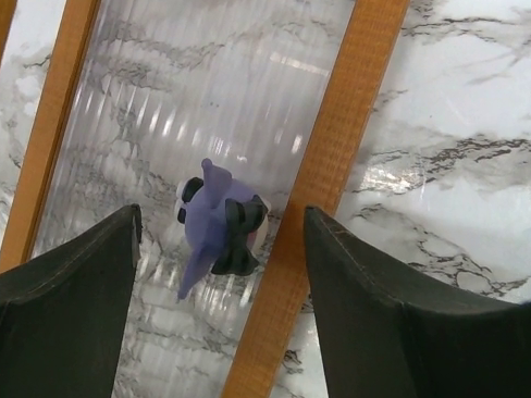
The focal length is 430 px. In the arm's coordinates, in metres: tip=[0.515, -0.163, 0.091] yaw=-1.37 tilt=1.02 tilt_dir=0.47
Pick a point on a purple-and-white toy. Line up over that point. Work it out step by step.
Purple-and-white toy: at (222, 213)
Where the gripper would land: (234, 216)
Offset right in the picture: about -0.005 m
Offset up in the picture: about 0.001 m
Picture right, in the arm's axes = (cos(yaw), sin(yaw)) = (cos(-1.37), sin(-1.37)) = (0.199, -0.980)
Picture up, in the arm's axes = (-sin(yaw), cos(yaw)) = (0.980, 0.199)
Move = offset right * picture right + offset up * picture up = -0.005 * (0.199, -0.980) + 0.001 * (0.980, 0.199) = (0.000, 0.005) m
Target = tip + move = (0.515, -0.163) + (0.000, 0.005) = (0.515, -0.158) m
Distance to move = sqrt(0.000^2 + 0.005^2) = 0.005 m
Lined up before the move (within 0.02 m)? 0.005 < 0.02, so yes
